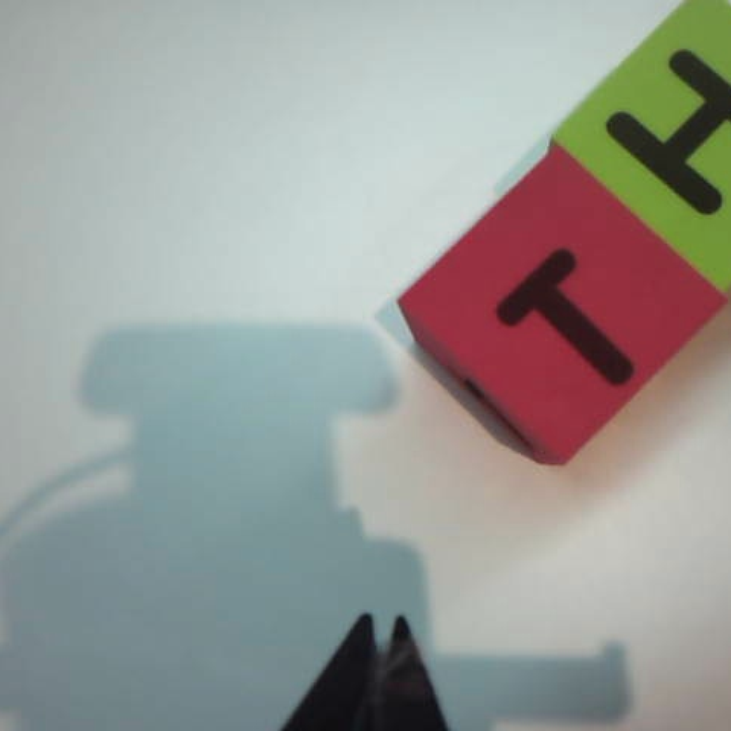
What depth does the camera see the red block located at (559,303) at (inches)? Around 6 in.
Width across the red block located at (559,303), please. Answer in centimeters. roughly 5 cm
